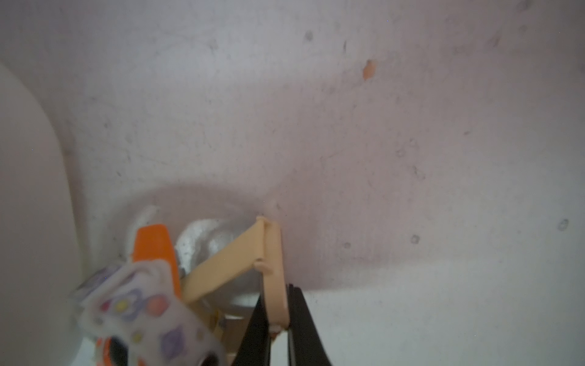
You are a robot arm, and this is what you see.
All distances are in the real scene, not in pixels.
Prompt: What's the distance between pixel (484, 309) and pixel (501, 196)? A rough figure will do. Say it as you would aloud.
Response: Six centimetres.

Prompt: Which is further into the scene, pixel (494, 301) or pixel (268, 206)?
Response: Pixel (494, 301).

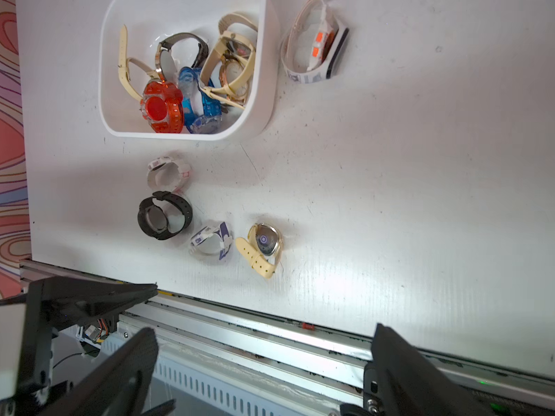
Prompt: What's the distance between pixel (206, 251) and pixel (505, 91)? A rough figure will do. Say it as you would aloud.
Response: Thirty-four centimetres.

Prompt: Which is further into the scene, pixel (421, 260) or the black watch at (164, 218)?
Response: The black watch at (164, 218).

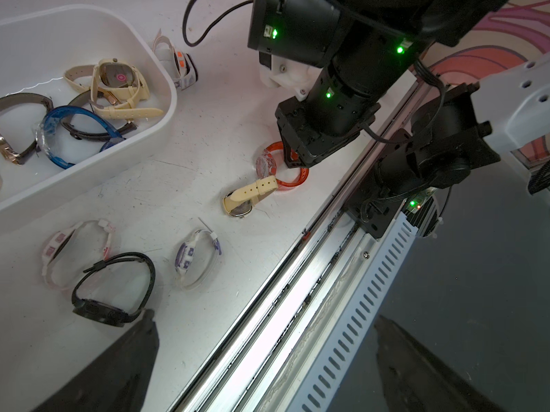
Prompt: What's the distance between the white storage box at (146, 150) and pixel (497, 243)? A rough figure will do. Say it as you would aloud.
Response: Fifty-six centimetres.

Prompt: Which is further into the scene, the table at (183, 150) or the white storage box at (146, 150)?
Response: The table.

